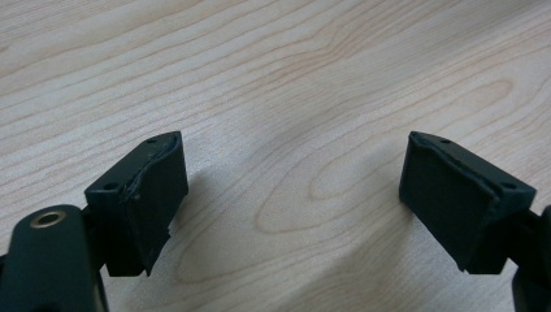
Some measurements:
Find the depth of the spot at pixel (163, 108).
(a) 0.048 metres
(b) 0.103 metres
(b)
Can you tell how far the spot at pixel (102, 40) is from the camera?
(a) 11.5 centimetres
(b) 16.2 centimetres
(a)
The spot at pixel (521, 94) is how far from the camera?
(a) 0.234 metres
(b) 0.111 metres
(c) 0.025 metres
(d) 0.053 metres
(b)
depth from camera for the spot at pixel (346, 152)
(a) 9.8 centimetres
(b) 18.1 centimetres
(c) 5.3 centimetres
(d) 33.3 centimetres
(a)
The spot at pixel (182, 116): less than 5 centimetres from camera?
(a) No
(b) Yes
(a)
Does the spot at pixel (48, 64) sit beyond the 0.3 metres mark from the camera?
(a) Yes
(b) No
(b)
